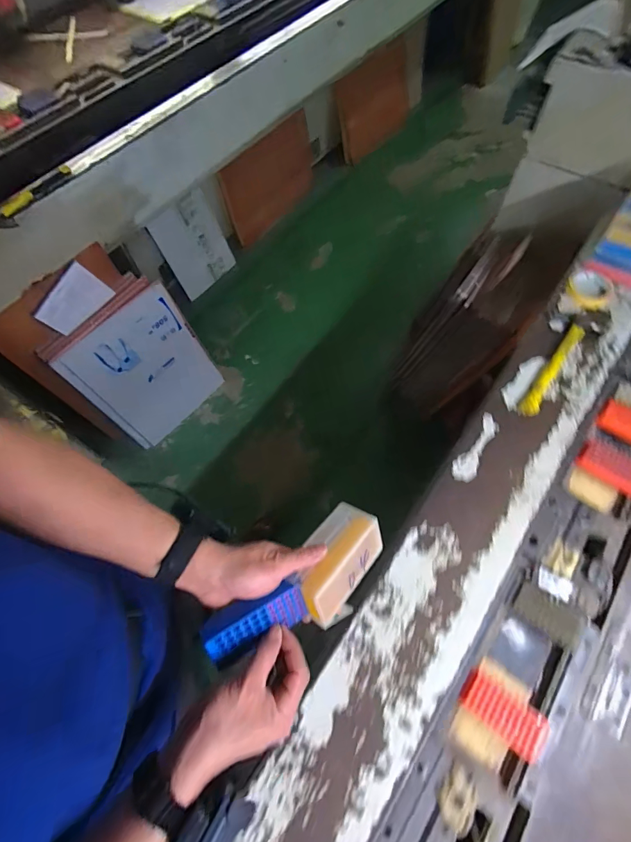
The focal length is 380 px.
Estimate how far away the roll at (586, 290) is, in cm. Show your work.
Edges: (565, 290), (613, 290)
Actual size ~ 10.6 cm
Size in pixels = 613 - 565 = 48 px
Distance from the camera = focal length * actual size / size in pixels = 380 * 10.6 / 48 = 83.9 cm
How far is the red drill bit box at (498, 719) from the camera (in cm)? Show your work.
Edges: (468, 677), (543, 744)
Actual size ~ 15.0 cm
Size in pixels = sqrt((543 - 468)**2 + (744 - 677)**2) = 101 px
Distance from the camera = focal length * actual size / size in pixels = 380 * 15.0 / 101 = 56.4 cm
